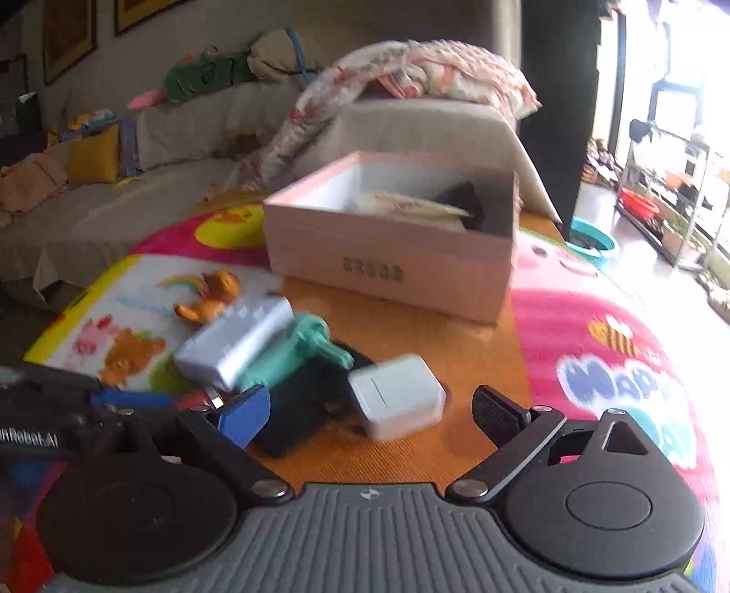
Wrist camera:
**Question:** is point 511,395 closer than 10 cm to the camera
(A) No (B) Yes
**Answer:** (A)

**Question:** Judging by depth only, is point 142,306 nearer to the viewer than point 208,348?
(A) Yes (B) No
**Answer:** (B)

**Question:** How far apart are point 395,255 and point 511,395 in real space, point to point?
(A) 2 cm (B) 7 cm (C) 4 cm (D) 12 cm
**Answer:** (D)

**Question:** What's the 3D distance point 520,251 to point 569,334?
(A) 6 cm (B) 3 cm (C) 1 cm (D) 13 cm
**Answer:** (D)

